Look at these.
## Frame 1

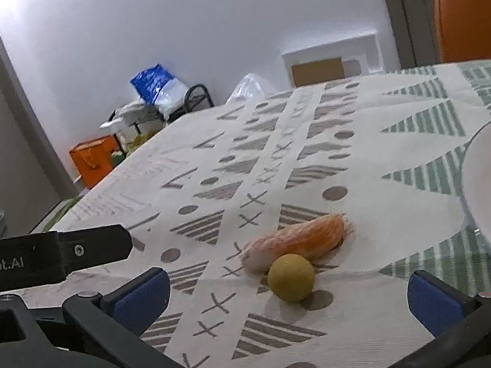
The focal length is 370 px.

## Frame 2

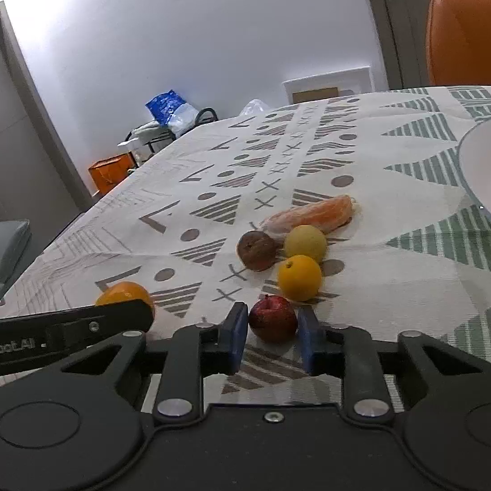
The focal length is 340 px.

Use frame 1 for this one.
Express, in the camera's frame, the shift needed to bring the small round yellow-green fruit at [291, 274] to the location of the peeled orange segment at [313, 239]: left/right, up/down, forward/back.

right 0.013 metres / up 0.016 metres / forward 0.023 metres

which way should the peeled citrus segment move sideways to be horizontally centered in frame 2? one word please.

left

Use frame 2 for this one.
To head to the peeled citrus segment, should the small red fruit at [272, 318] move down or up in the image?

up

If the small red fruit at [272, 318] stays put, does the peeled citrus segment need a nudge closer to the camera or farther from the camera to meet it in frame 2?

closer

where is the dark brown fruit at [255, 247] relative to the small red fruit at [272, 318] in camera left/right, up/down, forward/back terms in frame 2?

left 0.011 metres / up 0.029 metres / forward 0.058 metres

